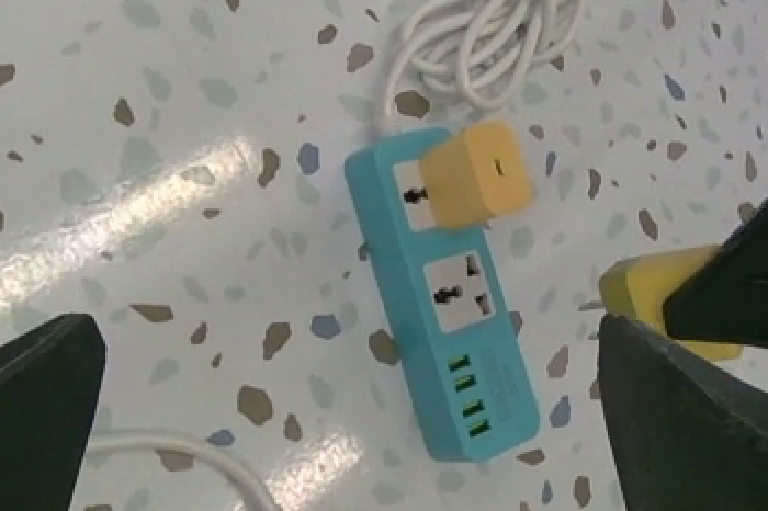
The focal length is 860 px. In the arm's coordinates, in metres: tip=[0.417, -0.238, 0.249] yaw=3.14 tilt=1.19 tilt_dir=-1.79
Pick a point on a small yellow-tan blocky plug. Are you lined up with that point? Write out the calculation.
Small yellow-tan blocky plug: pixel (475, 172)
Where the gripper would land if lowered vertically: (95, 399)
Error right in the image ≈ 0.141 m
Error up in the image ≈ 0.098 m
Image right, in the arm's axes = (cos(yaw), sin(yaw)) = (cos(3.14), sin(3.14)) = (-1.000, 0.002)
Image up, in the arm's axes = (-sin(yaw), cos(yaw)) = (-0.002, -1.000)
Move = error right × image right + error up × image up = 0.141 × (-1.000, 0.002) + 0.098 × (-0.002, -1.000) = (-0.141, -0.098) m
New position = tip + move = (0.417, -0.238) + (-0.141, -0.098) = (0.276, -0.336) m
Distance to move = √((-0.141)² + (-0.098)²) = 0.172 m
Lined up (within 0.02 m)? 0.172 ≥ 0.02, so no
